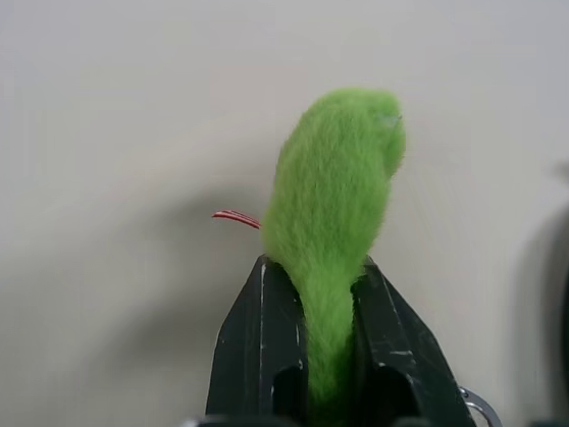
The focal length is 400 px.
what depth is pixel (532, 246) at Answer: roughly 13.5 centimeters
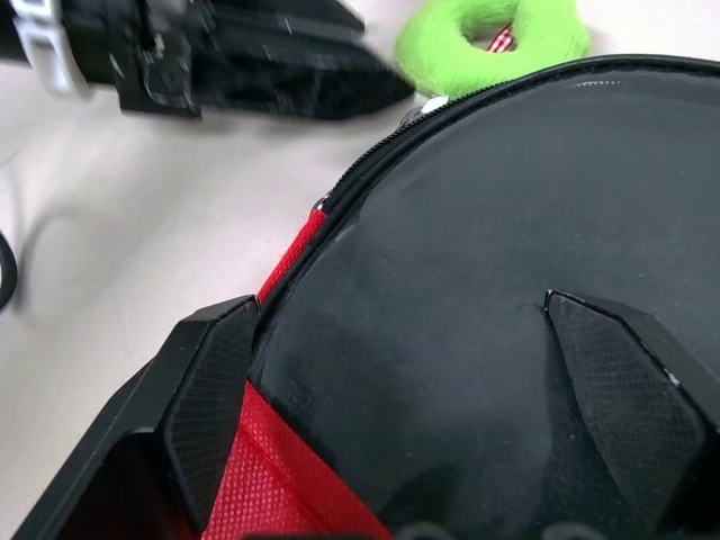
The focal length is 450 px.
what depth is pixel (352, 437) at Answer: roughly 9.9 centimeters
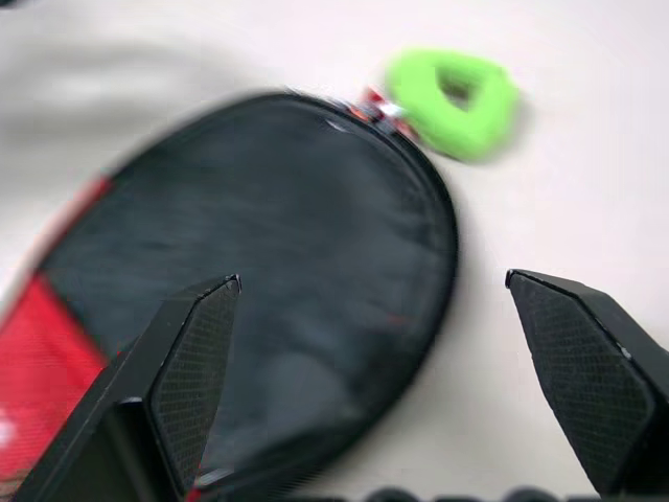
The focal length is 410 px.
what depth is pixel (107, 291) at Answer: roughly 18.4 centimeters
